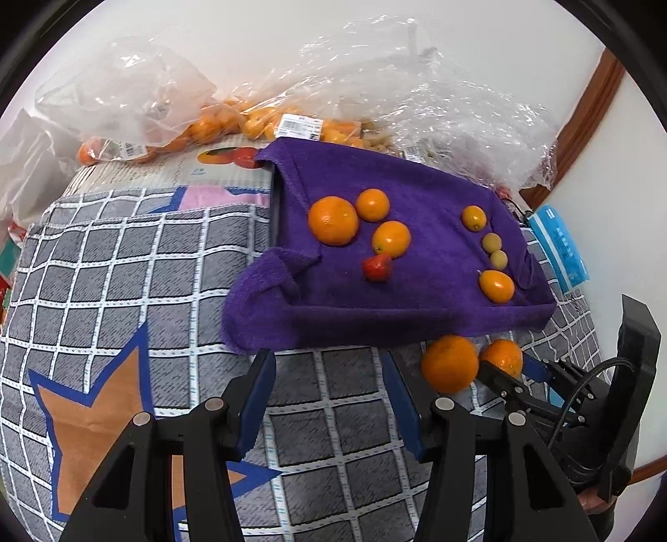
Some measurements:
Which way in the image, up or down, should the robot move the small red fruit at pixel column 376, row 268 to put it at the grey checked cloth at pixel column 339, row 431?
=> down
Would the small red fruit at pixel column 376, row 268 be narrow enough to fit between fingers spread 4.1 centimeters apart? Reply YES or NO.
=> YES.
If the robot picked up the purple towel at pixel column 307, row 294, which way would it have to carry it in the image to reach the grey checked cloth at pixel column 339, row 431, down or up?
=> down
